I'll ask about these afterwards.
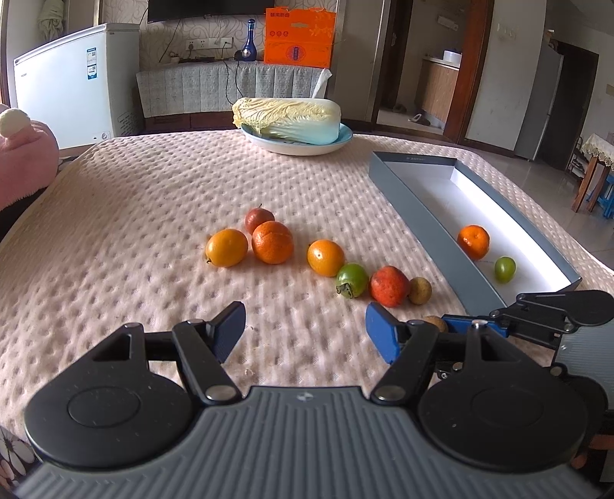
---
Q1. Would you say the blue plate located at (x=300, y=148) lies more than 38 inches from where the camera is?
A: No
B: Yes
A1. A: No

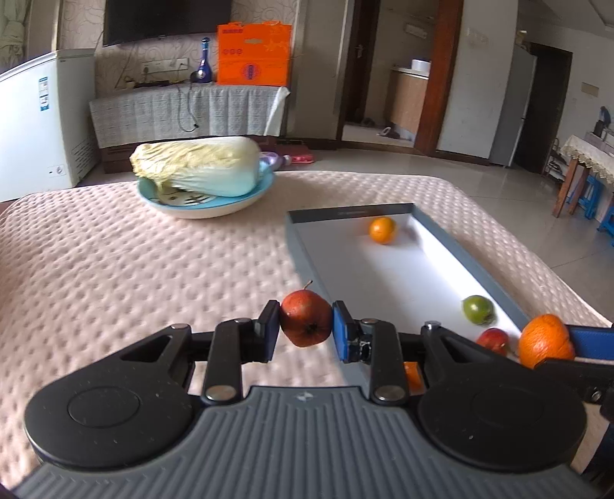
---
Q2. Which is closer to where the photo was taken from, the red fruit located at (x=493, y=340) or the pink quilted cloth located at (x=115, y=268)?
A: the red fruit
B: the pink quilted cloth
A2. A: the red fruit

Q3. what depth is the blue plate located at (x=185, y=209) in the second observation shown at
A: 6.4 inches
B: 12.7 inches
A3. B: 12.7 inches

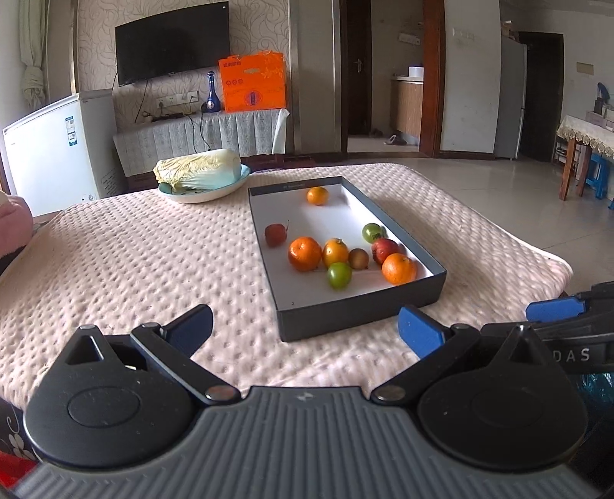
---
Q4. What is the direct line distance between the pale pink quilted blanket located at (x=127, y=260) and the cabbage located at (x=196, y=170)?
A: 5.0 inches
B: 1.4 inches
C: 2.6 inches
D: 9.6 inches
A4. D: 9.6 inches

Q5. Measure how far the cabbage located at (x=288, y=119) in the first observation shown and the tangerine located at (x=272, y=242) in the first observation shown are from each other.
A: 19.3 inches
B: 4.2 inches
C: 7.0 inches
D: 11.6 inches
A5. D: 11.6 inches

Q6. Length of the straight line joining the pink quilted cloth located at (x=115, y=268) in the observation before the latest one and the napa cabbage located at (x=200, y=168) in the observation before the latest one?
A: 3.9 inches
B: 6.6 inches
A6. B: 6.6 inches

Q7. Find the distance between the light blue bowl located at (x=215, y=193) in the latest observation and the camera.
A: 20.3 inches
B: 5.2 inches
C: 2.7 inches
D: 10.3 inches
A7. A: 20.3 inches

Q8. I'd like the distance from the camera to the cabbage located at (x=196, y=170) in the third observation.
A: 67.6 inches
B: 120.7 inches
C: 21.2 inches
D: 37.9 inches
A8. C: 21.2 inches

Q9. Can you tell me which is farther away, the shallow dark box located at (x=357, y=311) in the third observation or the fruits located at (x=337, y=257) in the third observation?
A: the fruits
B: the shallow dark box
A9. A: the fruits

